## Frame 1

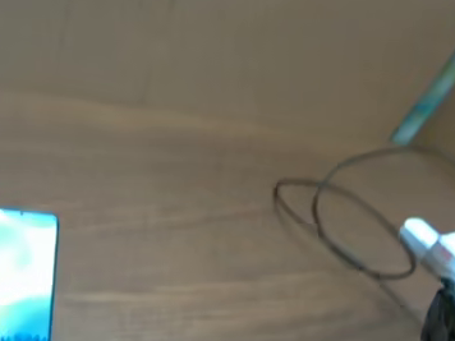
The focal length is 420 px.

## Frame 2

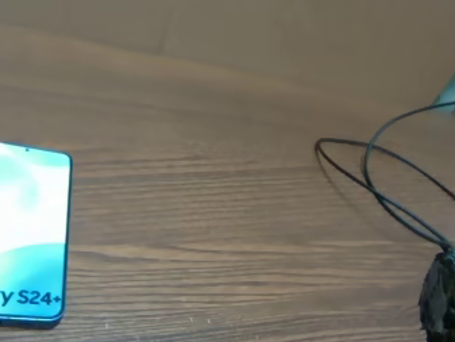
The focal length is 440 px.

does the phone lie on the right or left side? left
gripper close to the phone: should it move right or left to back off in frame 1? right
